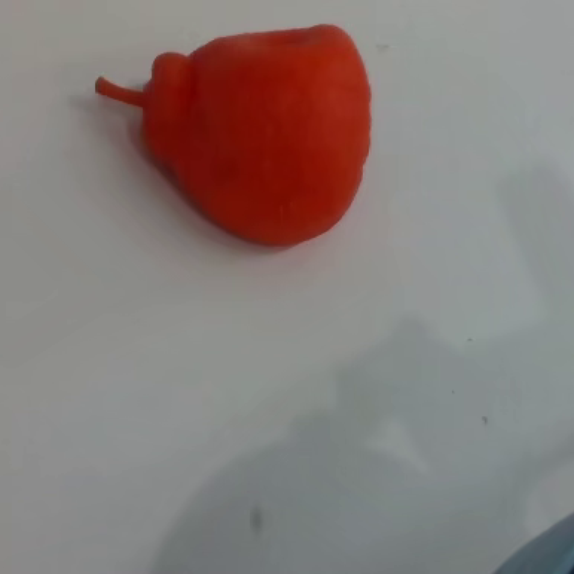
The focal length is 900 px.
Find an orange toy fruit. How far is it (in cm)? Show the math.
Position in the image: (256, 119)
Edge pixels: (219, 38), (275, 245)
Apparent size = √((275 - 219)² + (245 - 38)²) = 214 px
Actual size ≈ 7.6 cm
Distance = focal length · actual size / apparent size = 900 · 7.6 / 214 = 32.0 cm
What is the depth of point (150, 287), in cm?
32.0
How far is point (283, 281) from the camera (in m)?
0.343
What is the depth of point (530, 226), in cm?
40.7
